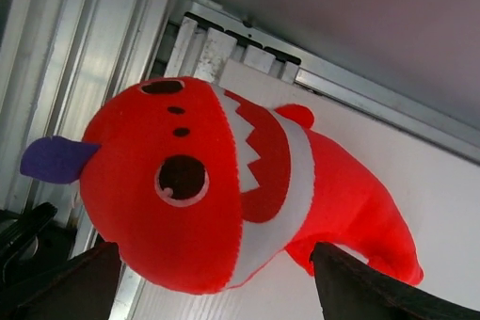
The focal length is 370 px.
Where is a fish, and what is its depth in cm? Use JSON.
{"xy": [205, 182], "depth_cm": 16.2}
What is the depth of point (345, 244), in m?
0.227
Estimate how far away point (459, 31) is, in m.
0.184
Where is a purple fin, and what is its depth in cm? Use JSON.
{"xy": [56, 158], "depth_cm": 16.8}
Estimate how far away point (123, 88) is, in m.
0.245
